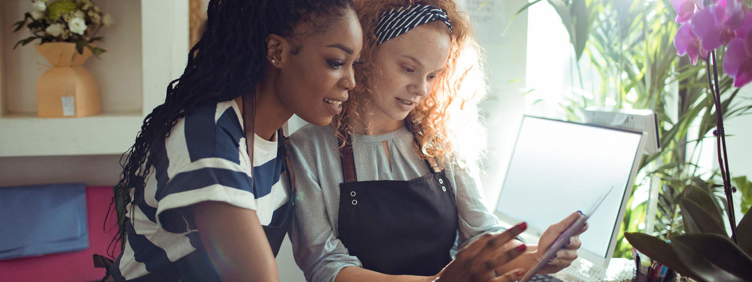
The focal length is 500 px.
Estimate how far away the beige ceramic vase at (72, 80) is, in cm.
146.8
